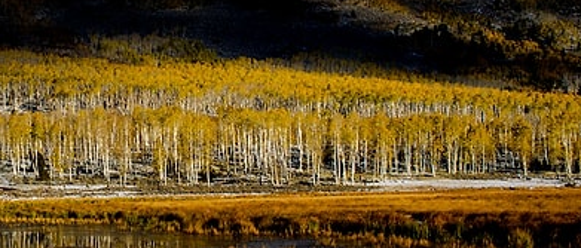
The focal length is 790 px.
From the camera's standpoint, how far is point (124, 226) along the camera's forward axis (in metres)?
48.5

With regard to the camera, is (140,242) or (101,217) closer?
(140,242)

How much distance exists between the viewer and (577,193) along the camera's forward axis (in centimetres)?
6541

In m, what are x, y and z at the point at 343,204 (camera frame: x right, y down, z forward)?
(3.85, 5.78, 57.19)

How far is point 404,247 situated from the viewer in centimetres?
3398

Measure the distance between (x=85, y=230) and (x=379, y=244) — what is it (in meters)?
19.0

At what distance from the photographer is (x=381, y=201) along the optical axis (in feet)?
201

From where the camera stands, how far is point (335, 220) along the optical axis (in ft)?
139

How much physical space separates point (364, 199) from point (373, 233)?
1059 inches

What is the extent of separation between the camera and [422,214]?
42.4 metres

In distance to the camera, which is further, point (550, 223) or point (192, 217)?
point (192, 217)

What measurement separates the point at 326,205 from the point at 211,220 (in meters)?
11.9

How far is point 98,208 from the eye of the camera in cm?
5961

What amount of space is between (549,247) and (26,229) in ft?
101

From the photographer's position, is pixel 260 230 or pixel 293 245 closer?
pixel 293 245

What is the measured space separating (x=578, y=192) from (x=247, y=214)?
34278mm

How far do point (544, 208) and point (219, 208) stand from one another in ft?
71.9

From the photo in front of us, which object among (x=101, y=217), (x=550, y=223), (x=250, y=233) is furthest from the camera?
(x=101, y=217)

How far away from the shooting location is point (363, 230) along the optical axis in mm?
39445

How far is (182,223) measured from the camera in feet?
155

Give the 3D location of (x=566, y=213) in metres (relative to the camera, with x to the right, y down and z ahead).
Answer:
(13.70, 4.42, 39.39)

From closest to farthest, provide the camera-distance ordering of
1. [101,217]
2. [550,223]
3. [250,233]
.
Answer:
1. [550,223]
2. [250,233]
3. [101,217]

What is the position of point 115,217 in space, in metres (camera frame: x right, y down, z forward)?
(-11.93, 6.37, 53.96)
